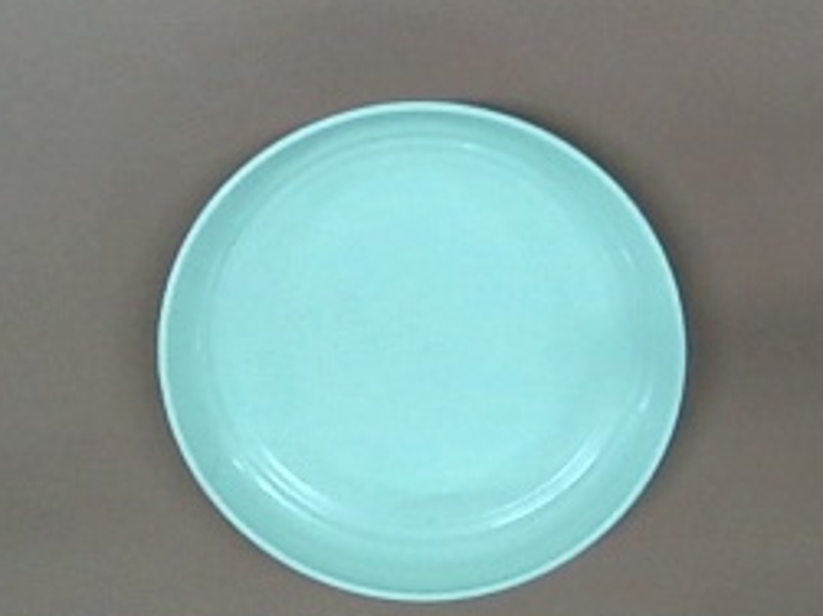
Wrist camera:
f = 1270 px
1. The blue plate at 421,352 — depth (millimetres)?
500 mm
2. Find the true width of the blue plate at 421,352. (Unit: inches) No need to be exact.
8 in
